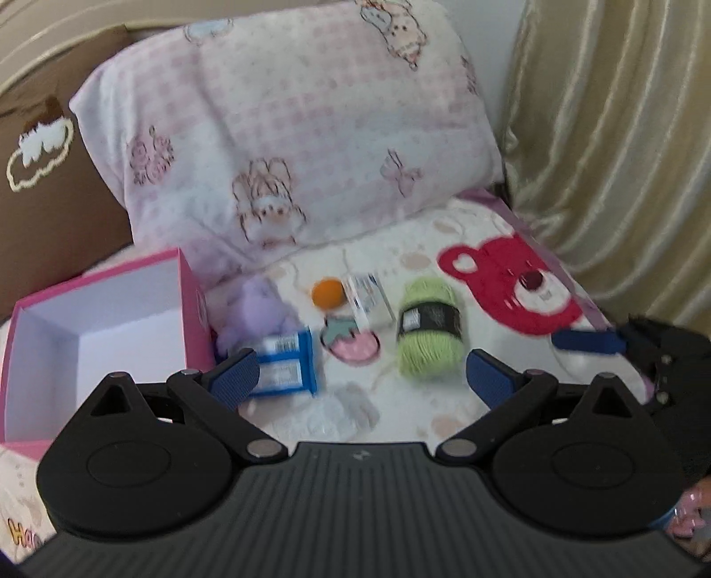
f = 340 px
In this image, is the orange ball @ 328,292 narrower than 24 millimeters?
No
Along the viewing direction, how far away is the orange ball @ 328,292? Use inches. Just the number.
16.9
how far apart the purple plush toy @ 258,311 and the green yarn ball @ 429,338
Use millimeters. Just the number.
204
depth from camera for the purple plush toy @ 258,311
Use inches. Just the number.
15.6
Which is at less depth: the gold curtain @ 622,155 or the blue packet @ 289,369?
blue packet
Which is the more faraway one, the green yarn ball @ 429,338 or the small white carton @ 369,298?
small white carton
